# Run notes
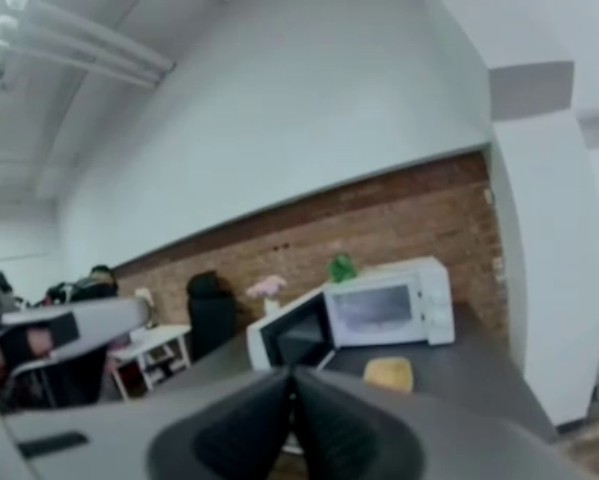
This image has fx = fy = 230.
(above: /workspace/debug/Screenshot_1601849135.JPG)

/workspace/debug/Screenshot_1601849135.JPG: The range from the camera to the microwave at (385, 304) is 0.943 metres.
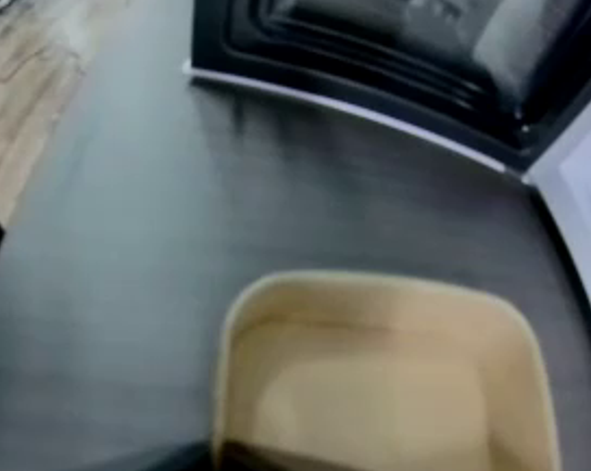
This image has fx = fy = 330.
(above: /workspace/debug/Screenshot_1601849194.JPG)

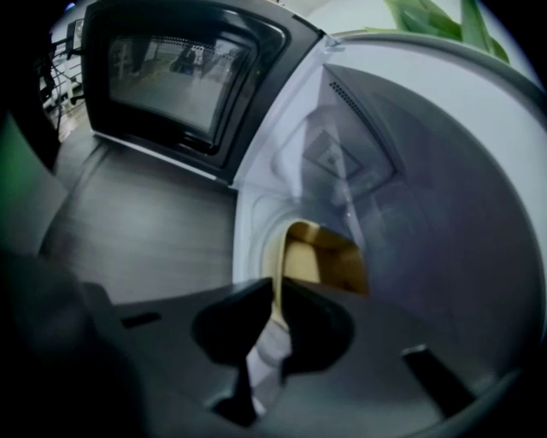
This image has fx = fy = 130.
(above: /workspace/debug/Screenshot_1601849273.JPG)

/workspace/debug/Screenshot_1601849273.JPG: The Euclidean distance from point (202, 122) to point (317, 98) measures 0.151 metres.
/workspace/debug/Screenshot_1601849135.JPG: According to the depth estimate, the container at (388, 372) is 0.548 metres from the camera.
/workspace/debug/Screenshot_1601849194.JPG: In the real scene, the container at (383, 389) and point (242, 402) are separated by 0.073 metres, point to point.
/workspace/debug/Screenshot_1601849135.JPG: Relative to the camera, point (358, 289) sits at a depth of 0.769 metres.
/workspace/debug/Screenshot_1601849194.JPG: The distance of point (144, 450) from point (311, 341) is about 0.094 metres.
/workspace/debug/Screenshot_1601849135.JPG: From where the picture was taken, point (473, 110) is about 0.759 metres away.
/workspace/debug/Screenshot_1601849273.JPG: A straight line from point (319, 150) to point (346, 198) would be 0.160 metres long.
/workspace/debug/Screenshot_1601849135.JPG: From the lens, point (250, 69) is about 1.181 metres away.
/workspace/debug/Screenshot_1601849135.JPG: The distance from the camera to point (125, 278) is 2.130 metres.
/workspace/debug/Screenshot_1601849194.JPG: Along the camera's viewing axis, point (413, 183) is 0.269 metres out.
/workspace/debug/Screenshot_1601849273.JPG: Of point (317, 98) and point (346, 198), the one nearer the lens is point (317, 98).
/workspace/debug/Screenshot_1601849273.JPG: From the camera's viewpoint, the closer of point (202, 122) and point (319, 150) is point (202, 122).
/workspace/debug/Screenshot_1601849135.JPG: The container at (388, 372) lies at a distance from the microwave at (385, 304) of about 0.423 metres.
